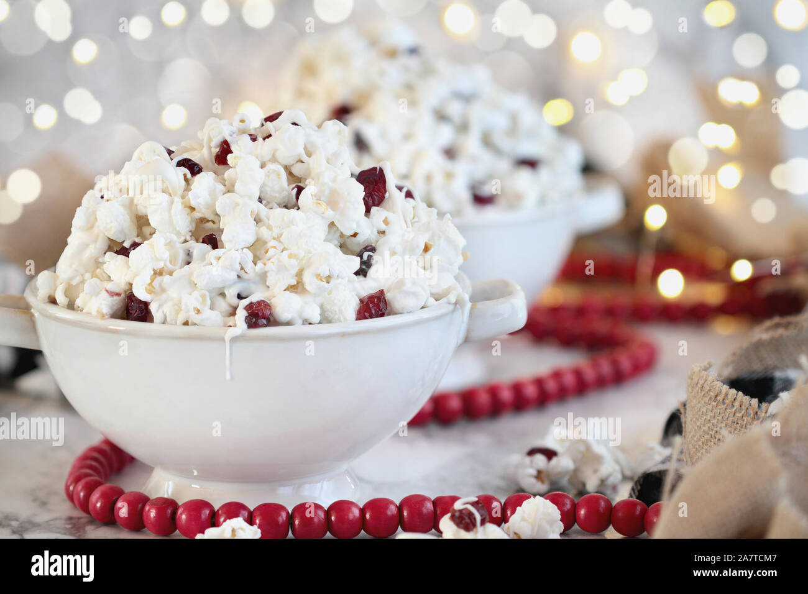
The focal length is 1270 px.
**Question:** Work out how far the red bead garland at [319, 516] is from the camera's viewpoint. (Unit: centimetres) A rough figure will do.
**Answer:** 41 cm

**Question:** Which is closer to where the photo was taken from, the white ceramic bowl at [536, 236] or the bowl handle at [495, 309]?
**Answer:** The bowl handle

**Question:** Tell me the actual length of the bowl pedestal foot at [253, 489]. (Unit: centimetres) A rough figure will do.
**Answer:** 7 cm

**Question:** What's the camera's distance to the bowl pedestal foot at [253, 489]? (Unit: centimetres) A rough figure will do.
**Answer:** 43 cm

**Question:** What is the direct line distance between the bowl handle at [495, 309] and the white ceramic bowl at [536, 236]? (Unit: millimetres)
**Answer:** 167 mm

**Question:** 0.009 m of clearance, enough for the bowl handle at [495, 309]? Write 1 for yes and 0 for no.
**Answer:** 0

